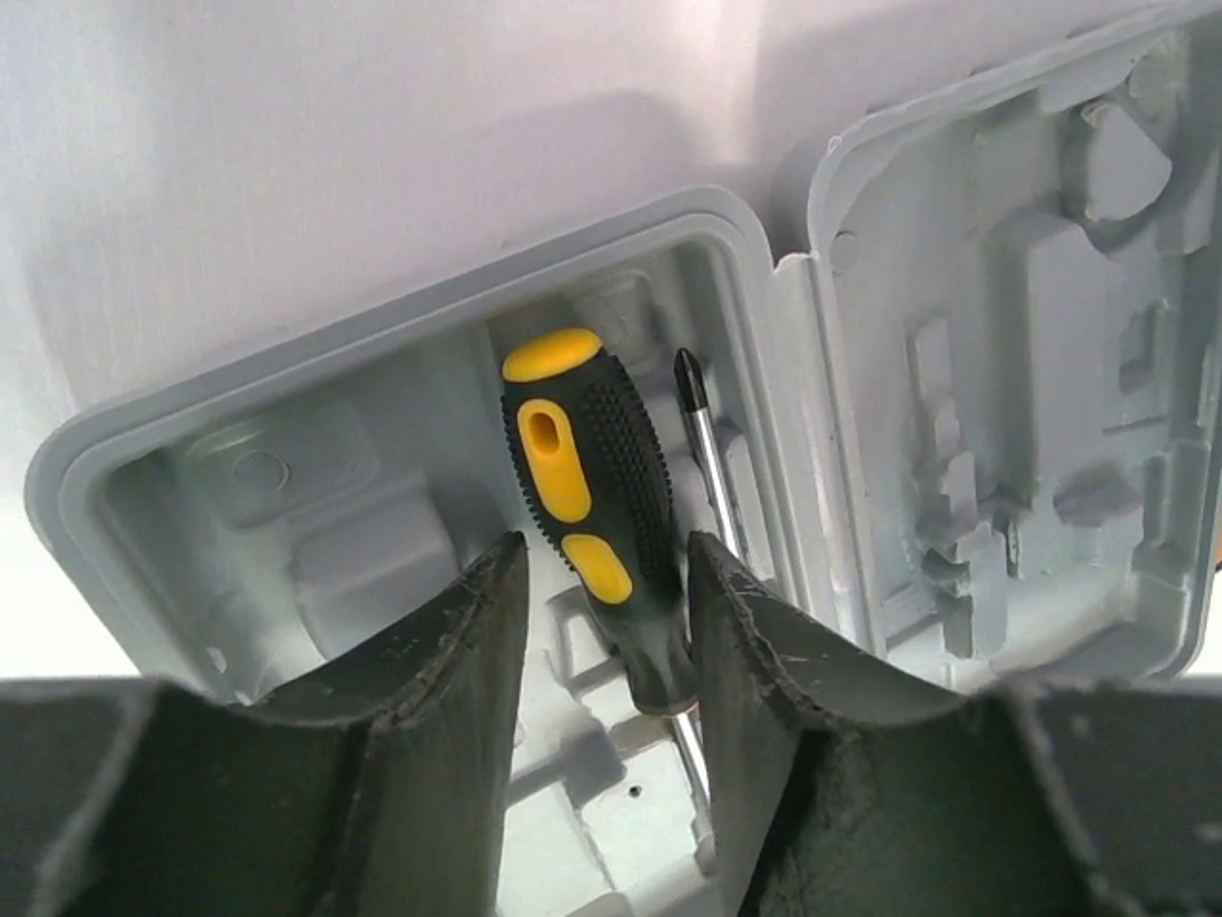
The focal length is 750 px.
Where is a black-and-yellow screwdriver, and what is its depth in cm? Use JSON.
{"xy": [583, 440], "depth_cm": 12.5}
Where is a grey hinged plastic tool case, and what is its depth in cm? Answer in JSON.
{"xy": [965, 390], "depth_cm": 17.8}
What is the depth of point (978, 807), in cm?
3.6
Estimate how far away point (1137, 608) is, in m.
0.24
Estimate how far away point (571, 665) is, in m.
0.16
